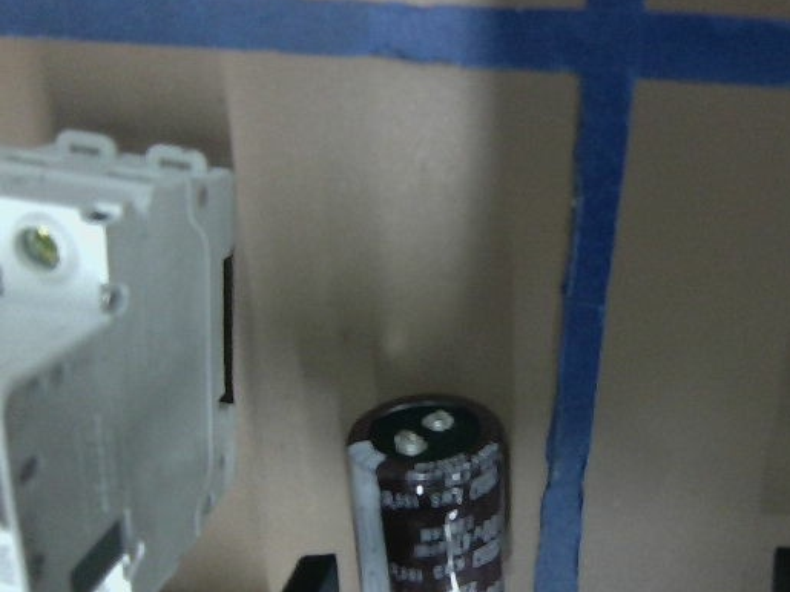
Operator: With x increasing to the right across the image, is the x-coordinate of the capacitor greater than that of the white circuit breaker?
Robot: yes
Operator: From the camera's viewpoint, would 'go left of the capacitor' be a good hint for finding the white circuit breaker?
Robot: yes
